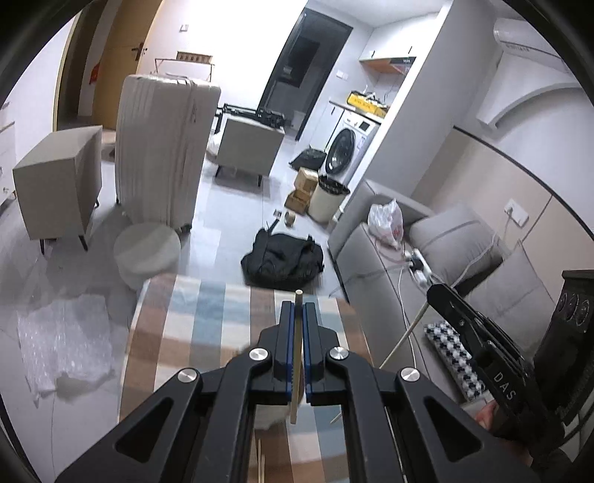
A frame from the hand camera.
The z-distance from the camera to point x=141, y=346 is 0.34 m.
Point x=294, y=218 lies at roughly 1.45 m from the camera.
Point x=294, y=218 and point x=245, y=96 sit about 1.77 m from each other.
